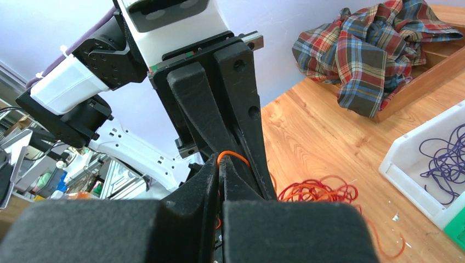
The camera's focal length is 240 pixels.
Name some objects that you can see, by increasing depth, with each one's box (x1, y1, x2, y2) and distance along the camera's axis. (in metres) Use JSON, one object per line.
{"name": "purple string", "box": [419, 124, 465, 205], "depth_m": 0.377}
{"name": "white plastic bin", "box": [379, 101, 465, 250], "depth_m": 0.401}
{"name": "wooden box", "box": [318, 25, 465, 123], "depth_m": 0.460}
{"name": "plaid cloth", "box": [293, 0, 463, 118], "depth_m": 0.479}

